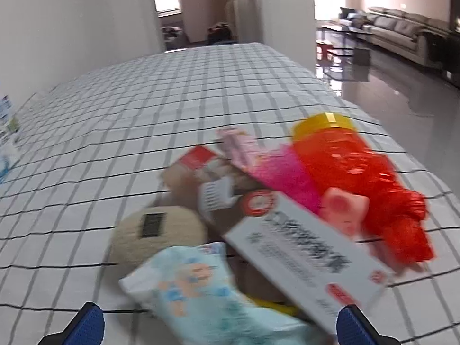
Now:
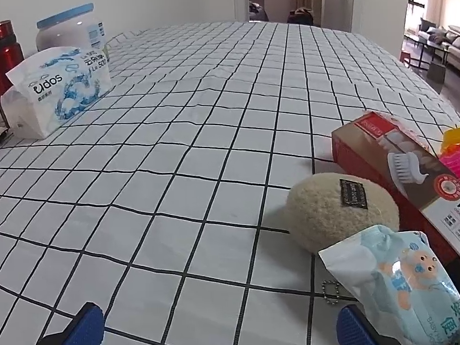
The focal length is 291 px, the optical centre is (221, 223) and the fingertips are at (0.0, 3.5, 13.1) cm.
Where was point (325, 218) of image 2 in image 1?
[128, 251]
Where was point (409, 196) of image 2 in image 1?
[215, 222]
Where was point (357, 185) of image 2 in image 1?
[161, 216]
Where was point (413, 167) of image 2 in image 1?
[224, 191]
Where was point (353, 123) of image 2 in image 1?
[176, 162]
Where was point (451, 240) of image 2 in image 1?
[253, 256]
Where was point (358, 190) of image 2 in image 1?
[159, 221]
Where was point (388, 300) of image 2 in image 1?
[166, 311]
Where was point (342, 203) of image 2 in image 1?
[139, 236]
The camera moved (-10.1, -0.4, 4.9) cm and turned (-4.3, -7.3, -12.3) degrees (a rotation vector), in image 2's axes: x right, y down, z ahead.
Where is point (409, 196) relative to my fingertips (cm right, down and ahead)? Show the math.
Match in image 1: (215, 222)
Lens distortion: too large to triangulate
Depth ≈ 16.7 cm
Right of the camera ≈ 12.8 cm
Down from the camera ≈ -1.8 cm
From the fingertips = (right, down, depth) - fingertips = (12.8, -1.8, 16.7) - (0.0, 3.5, 13.1) = (12.8, -5.3, 3.6) cm
Is that point where the fingertips would close? no
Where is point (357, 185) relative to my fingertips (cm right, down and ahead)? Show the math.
Match in image 1: (161, 216)
Lens distortion: too large to triangulate
Depth ≈ 16.9 cm
Right of the camera ≈ 8.7 cm
Down from the camera ≈ -2.4 cm
From the fingertips = (right, down, depth) - fingertips = (8.7, -2.4, 16.9) - (0.0, 3.5, 13.1) = (8.7, -5.9, 3.8) cm
Is that point where the fingertips would close? no
